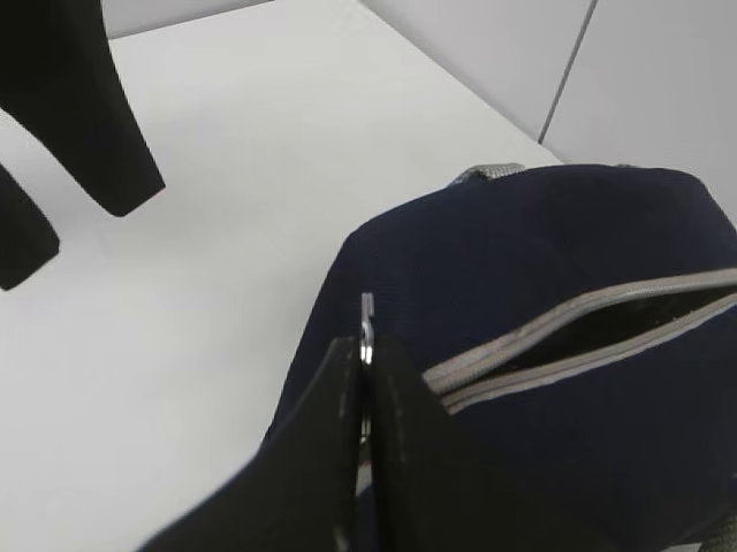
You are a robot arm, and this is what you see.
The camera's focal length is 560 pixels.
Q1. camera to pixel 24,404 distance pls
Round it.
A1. Maybe 0.40 meters.

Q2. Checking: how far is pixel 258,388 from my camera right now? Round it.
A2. Roughly 0.42 meters from the viewpoint.

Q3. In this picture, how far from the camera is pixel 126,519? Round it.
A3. That's 0.36 meters.

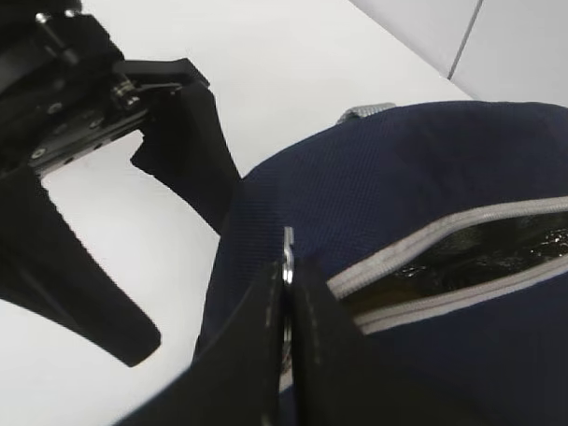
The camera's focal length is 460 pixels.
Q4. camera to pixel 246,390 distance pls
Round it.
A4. Maybe 0.07 meters.

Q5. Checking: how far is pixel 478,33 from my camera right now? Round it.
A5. Roughly 0.53 meters from the viewpoint.

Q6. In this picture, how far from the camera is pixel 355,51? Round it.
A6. That's 0.62 meters.

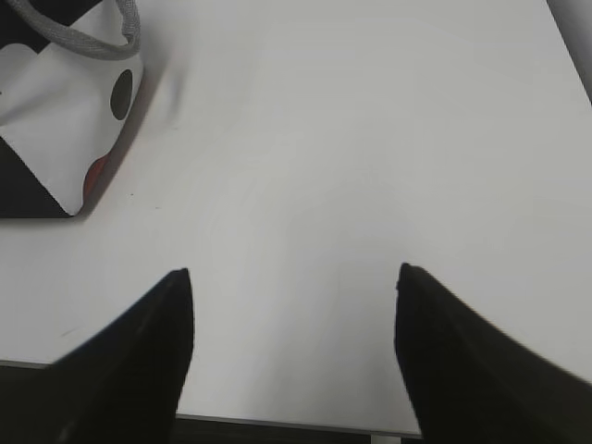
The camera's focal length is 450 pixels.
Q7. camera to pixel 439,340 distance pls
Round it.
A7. Maybe 0.09 meters.

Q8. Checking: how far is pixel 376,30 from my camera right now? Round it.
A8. Roughly 0.56 meters from the viewpoint.

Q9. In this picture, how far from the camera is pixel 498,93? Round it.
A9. That's 0.50 meters.

